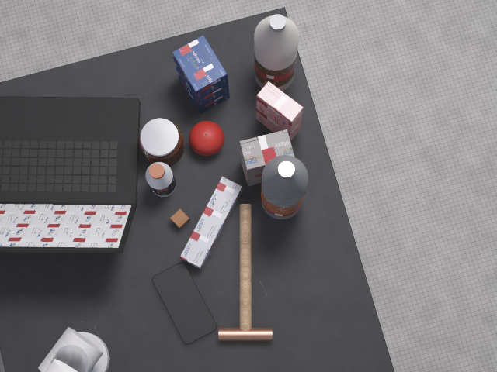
Tell me the distance from the viewpoint to the box at (211,222). (in m)

1.93 meters

farther from camera: the spot at pixel (257,67) or the spot at pixel (374,122)?

the spot at pixel (374,122)

What's the 3D distance the jar at (161,141) to the spot at pixel (257,67)? (in m)

0.25 meters

Kindly provide the distance between the bottle at (276,51) and the box at (211,222). (in m)

0.39 meters

